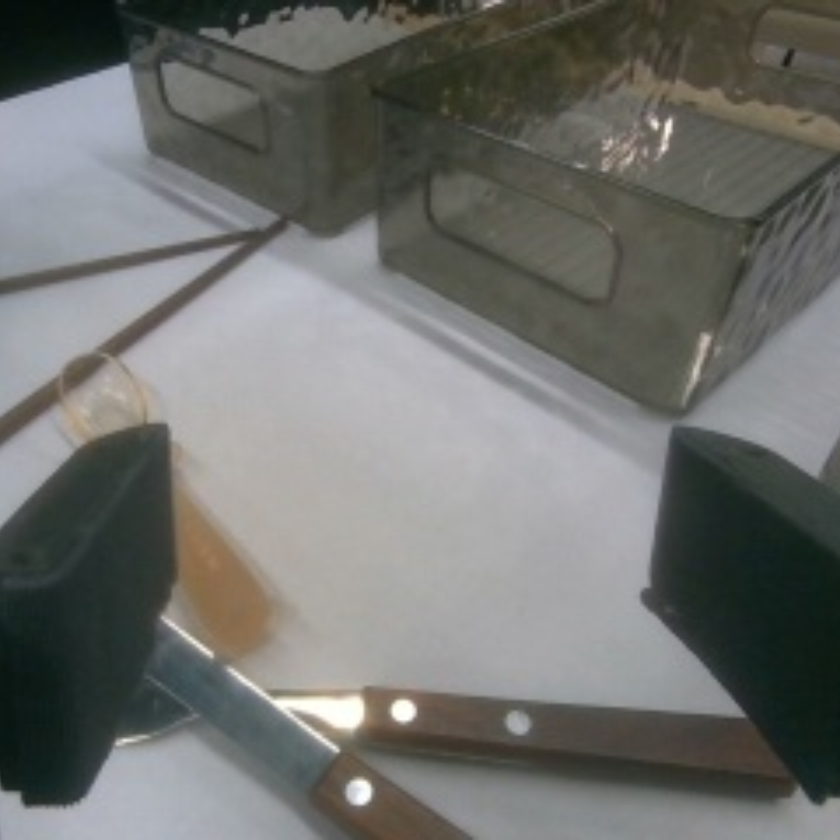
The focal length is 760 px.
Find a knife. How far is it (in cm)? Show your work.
Position in the image: (348, 792)
Endpoints: (280, 775), (312, 730)
Size in the image = √((312 - 280)² + (775 - 730)²) = 55 px
True size ≈ 1.2 cm
Depth = focal length × true size / size in the image = 760 × 1.2 / 55 = 16.6 cm
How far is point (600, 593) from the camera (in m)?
0.214
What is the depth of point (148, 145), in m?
0.427
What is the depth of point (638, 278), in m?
0.239
